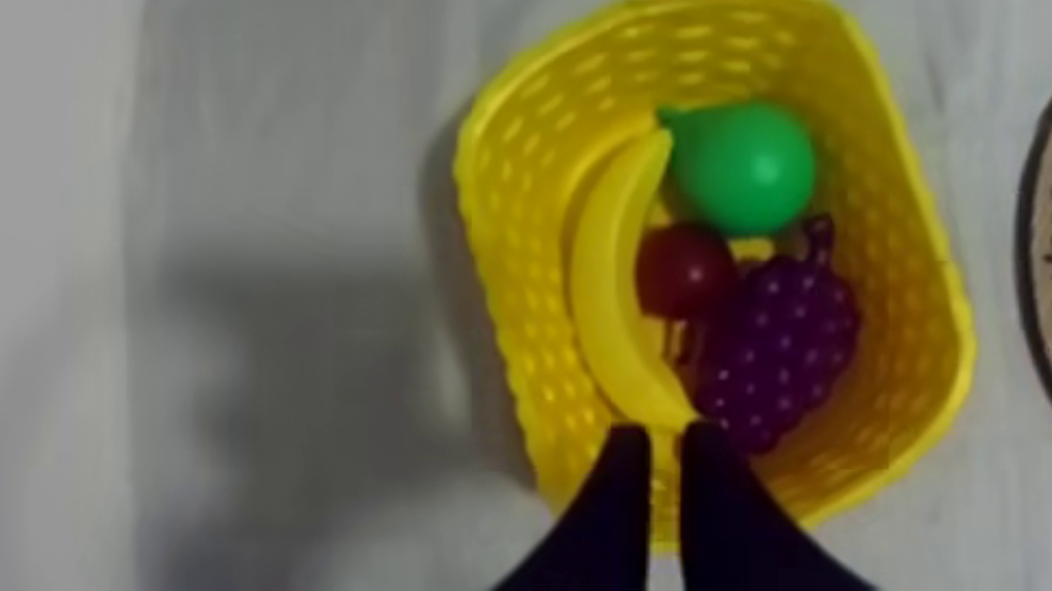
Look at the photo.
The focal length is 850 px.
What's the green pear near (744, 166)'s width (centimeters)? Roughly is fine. 7 centimeters
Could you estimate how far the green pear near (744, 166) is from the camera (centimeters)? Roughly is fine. 40 centimeters
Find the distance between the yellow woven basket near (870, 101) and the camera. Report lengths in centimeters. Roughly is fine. 35 centimeters
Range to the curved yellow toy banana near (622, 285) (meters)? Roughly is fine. 0.41 meters
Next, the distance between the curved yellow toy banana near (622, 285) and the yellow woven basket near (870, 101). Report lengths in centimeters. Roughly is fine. 15 centimeters
